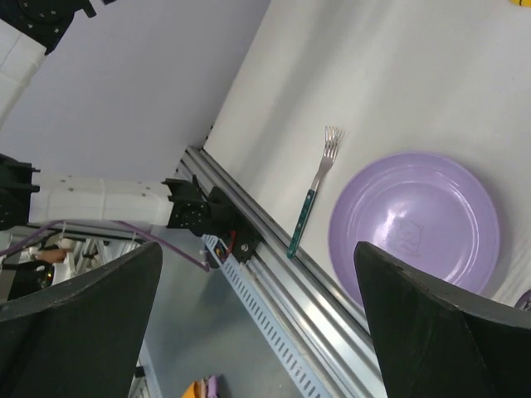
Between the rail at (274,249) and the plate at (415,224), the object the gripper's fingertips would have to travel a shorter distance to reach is the plate.
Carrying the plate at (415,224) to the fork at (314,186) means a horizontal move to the left in the frame.
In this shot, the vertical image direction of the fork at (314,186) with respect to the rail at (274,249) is up.
